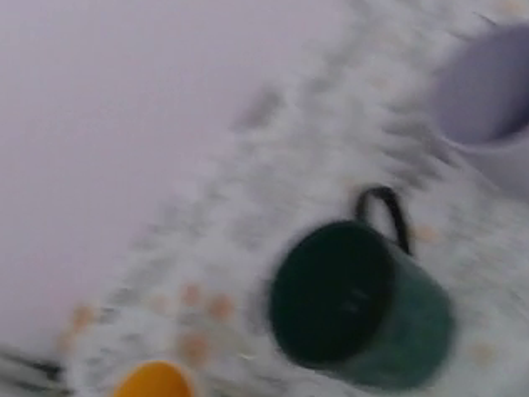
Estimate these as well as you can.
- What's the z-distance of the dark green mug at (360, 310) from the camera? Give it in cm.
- Approximately 47.1 cm.
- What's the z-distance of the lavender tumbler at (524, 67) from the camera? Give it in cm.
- Approximately 40.4 cm.
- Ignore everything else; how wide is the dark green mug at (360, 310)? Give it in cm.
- Approximately 9.4 cm.
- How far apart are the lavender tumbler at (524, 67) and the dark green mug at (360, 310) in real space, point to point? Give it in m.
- Approximately 0.181 m.
